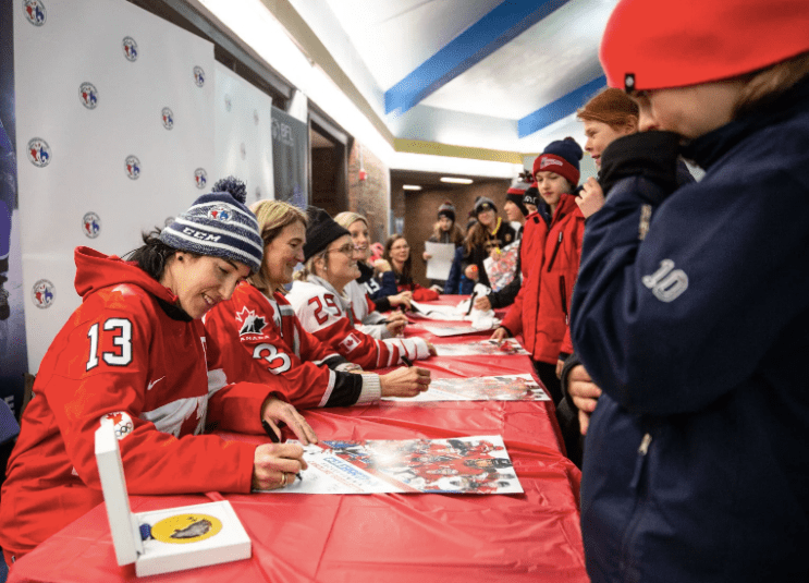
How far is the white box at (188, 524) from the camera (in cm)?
74.4
